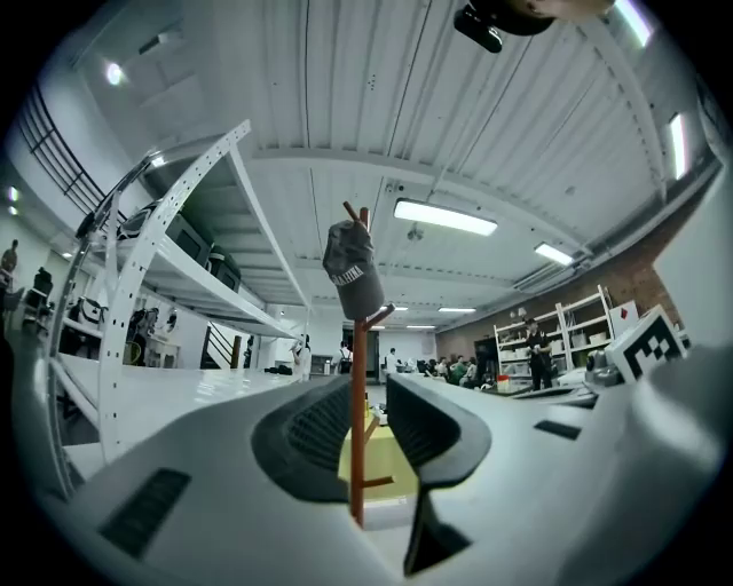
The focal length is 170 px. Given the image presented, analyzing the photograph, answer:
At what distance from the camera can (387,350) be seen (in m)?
4.969

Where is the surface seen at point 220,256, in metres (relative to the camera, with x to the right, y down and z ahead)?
(-0.651, -0.156, 0.623)

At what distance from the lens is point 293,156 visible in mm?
1125

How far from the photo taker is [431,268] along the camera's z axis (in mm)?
3072

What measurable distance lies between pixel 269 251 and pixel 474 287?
13.821 ft

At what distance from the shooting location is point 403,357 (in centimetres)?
495.7

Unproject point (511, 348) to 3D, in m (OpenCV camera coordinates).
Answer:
(3.627, 1.428, 3.499)

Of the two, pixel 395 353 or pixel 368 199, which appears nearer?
pixel 368 199

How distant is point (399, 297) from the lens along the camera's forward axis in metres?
4.260

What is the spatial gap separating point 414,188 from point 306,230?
146.6 cm

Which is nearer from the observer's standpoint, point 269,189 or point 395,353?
point 269,189

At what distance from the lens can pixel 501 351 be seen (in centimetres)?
375.3

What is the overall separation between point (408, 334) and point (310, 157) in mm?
5060

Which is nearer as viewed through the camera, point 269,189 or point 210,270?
point 210,270

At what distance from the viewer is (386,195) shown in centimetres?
168.6

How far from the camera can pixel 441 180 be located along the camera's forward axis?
1267 millimetres

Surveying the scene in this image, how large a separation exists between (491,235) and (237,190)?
285.8 cm

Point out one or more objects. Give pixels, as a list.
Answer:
- rack pole (357, 458)
